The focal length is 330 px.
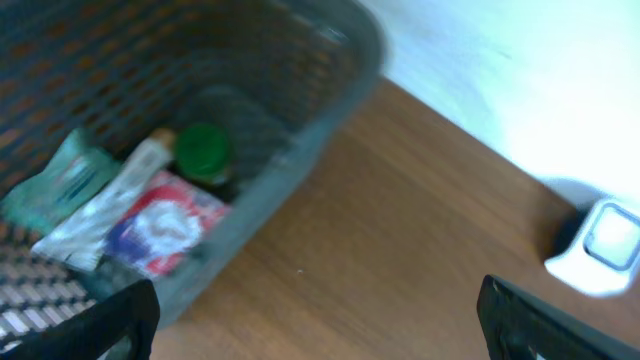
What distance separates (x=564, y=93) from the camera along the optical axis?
452 millimetres

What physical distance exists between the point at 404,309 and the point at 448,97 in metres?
0.374

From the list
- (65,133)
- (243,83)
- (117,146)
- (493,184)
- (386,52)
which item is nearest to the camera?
(386,52)

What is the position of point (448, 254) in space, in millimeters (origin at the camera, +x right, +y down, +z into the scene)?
(207, 119, 525)

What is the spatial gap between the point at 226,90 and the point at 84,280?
34.4cm

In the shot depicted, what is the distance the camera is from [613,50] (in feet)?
1.252

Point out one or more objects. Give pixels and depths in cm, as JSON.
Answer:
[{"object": "basket", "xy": [301, 150], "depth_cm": 24.9}, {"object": "green-capped bottle", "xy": [202, 150], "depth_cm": 42.2}, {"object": "scanner", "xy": [605, 245], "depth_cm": 48.0}]

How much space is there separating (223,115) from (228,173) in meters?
0.116

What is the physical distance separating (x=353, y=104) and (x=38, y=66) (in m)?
0.321

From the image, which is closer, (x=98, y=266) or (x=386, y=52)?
(x=386, y=52)

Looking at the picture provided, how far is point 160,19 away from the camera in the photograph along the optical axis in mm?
401

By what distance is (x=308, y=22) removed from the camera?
343 millimetres

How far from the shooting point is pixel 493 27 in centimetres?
44.7

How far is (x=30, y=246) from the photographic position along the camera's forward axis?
396 mm

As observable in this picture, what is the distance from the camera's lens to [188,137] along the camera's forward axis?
42.6 cm

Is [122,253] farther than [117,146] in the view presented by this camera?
No

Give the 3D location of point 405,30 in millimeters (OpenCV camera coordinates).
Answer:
(141, -251, 540)

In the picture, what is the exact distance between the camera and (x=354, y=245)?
1.685ft
